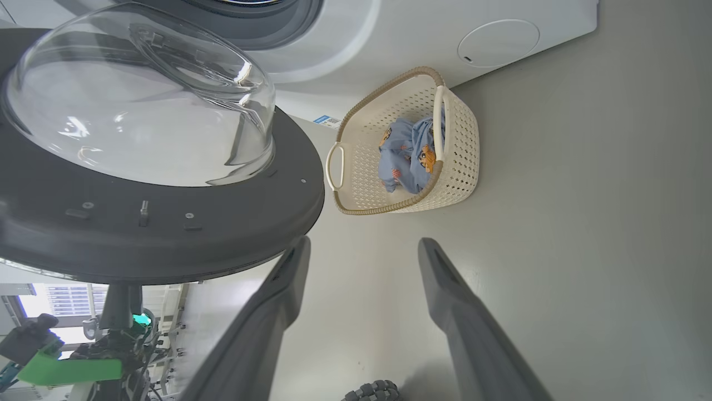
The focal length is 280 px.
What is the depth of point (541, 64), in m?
0.409
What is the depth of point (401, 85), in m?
0.477
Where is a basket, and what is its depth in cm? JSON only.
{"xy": [411, 96], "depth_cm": 49.7}
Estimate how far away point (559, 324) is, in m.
0.350
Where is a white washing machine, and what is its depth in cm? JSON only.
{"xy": [332, 46], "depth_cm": 44.1}
